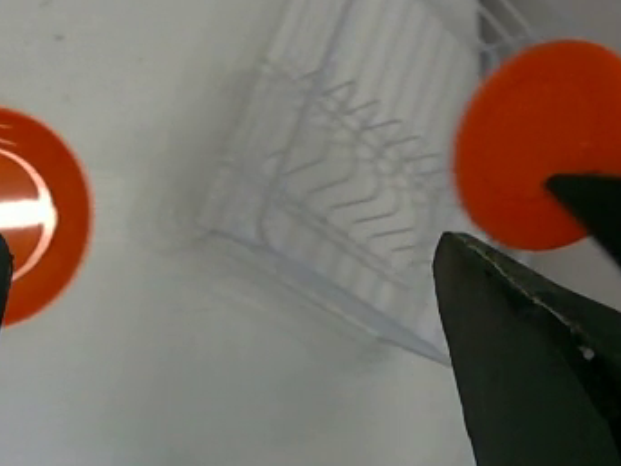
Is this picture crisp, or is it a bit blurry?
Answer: It is a bit blurry, with the wire rack and the surface looking soft.
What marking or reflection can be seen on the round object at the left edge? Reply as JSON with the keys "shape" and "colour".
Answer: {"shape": "curved ring line with a bright patch", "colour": "whitish"}
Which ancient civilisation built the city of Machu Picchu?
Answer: The Inca
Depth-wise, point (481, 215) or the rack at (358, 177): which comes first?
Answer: Point (481, 215).
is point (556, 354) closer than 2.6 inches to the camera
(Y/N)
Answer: N.
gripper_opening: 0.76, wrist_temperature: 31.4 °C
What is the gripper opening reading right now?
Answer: 0.76
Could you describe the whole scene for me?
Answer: A pale wire rack stands on a light-coloured surface, seen from above. A round orange-red object lies at the left edge, and another is at the upper right next to a dark gripper finger. More of the dark gripper shows at the lower right.
